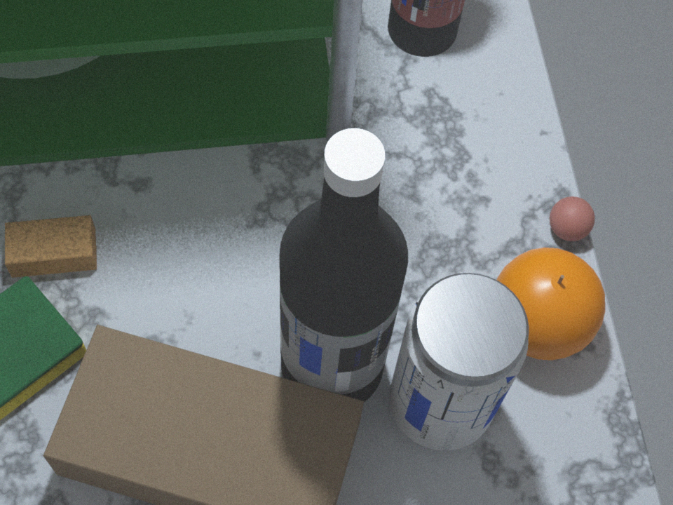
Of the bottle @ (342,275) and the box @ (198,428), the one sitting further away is the box.
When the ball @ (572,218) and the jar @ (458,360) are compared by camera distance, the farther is the ball.
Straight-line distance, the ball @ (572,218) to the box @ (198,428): 322 mm.
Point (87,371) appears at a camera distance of 766 mm.
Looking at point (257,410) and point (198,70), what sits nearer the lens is point (257,410).
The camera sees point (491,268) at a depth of 868 mm.
